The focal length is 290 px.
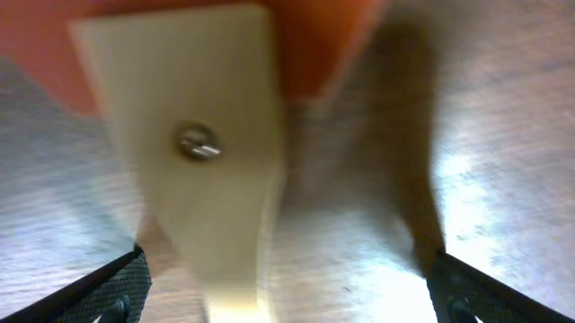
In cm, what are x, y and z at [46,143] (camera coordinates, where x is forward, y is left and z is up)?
(7.8, 6.5, 0.5)

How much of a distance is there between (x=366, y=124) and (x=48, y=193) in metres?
0.094

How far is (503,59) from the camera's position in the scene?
0.068 m

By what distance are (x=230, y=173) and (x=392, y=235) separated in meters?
0.057

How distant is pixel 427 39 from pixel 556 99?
1.48 inches

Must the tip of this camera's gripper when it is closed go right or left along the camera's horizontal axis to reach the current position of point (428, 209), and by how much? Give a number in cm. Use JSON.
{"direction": "right", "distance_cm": 4.3}

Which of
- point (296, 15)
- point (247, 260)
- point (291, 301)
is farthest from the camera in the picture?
point (291, 301)

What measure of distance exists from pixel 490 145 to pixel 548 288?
0.065 metres

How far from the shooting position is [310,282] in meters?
0.100

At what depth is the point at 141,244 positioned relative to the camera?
0.094 metres

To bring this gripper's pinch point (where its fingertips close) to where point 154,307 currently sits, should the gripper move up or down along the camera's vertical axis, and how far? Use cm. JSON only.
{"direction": "down", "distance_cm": 1.9}

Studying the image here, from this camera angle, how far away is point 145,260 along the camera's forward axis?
0.095m

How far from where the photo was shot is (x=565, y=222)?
88 millimetres

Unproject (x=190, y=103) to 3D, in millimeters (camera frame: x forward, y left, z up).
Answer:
(56, 18, 11)

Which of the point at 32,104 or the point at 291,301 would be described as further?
the point at 291,301

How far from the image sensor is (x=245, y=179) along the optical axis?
0.064 meters

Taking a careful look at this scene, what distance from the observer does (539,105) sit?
0.073 m

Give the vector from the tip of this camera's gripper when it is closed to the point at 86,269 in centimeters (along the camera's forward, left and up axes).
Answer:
(0.4, 6.8, -0.3)

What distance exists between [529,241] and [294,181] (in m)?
0.078

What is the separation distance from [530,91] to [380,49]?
4.0 centimetres

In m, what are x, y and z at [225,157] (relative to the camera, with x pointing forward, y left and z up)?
(0.061, 0.013, 0.001)

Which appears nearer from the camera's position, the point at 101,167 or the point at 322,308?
the point at 101,167

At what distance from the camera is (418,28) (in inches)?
2.58

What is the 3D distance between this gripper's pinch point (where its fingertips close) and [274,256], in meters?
0.005

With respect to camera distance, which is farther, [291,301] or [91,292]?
[291,301]

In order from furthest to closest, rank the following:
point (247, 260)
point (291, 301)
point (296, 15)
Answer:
point (291, 301) > point (247, 260) > point (296, 15)

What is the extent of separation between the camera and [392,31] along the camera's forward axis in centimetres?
6.6
